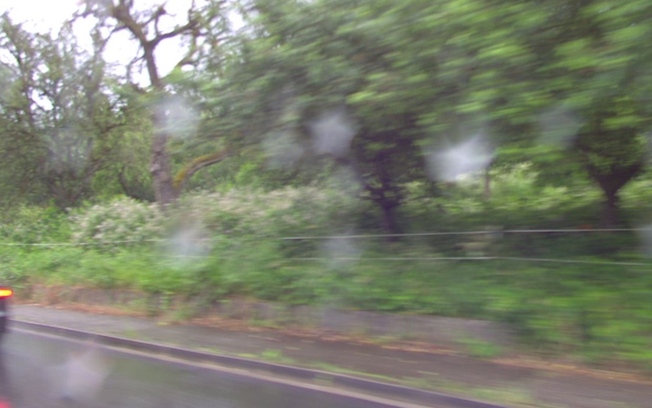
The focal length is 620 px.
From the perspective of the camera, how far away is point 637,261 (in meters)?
7.96

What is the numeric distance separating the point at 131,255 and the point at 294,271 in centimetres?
648

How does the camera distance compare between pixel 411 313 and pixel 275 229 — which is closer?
pixel 411 313

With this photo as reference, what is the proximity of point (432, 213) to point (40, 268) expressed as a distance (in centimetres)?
982

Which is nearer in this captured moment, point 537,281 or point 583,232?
point 537,281

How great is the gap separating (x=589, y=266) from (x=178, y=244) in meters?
9.08

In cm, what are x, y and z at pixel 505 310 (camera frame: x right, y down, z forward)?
(202, 116, 692)

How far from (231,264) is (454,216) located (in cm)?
462

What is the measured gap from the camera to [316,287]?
888cm

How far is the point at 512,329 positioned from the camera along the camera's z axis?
6979 millimetres

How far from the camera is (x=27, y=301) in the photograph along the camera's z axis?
819cm

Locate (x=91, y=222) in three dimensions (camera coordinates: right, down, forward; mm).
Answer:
(-6639, 511, 17857)

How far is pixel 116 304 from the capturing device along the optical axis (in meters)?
12.6

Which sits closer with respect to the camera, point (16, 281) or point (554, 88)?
point (554, 88)

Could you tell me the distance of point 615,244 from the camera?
9491 mm

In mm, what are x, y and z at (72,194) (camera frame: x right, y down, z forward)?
(-9199, -315, 22984)

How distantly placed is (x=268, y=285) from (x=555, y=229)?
4894 mm

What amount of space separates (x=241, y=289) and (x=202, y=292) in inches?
40.9

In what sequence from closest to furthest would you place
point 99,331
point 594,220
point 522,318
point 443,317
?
point 522,318
point 443,317
point 99,331
point 594,220

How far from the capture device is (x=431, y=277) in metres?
8.47

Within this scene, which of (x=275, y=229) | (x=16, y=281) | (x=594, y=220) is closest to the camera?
(x=16, y=281)

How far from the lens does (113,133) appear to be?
23.2 m

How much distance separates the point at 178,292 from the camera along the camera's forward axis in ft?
38.1
